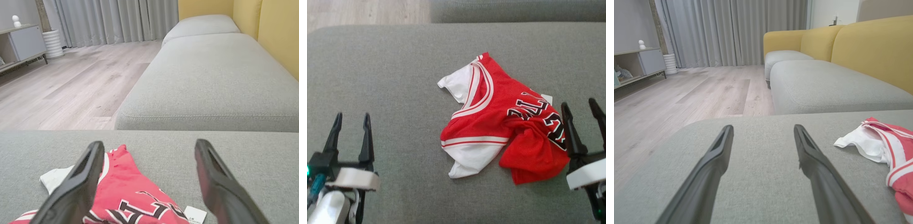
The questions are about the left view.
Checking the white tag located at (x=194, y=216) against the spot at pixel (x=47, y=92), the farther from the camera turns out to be the spot at pixel (x=47, y=92).
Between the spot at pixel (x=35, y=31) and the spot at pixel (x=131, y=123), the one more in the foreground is the spot at pixel (x=131, y=123).
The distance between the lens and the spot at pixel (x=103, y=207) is 0.23 m.
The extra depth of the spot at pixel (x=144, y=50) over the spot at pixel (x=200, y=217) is 2.81 m.
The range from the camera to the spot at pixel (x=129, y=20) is 3.62 m.
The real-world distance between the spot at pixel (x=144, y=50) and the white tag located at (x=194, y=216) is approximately 2.97 m.
